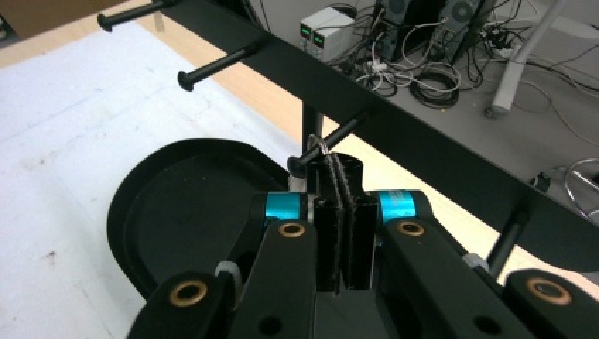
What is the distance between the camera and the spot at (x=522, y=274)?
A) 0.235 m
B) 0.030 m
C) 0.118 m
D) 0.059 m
D
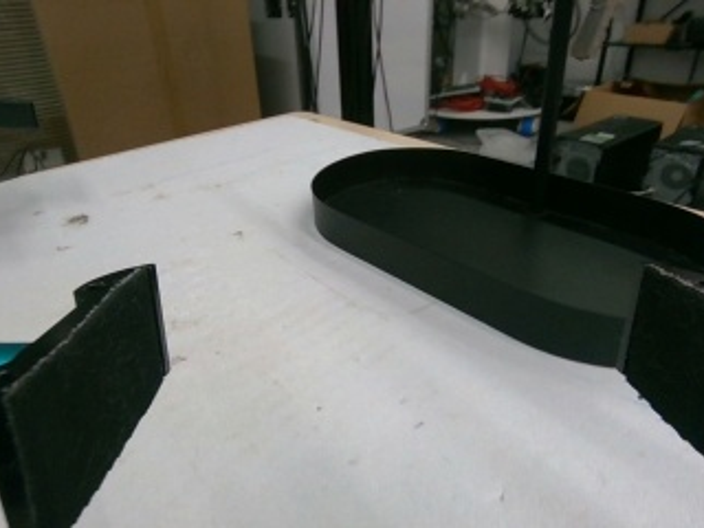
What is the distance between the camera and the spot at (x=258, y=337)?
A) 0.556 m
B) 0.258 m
B
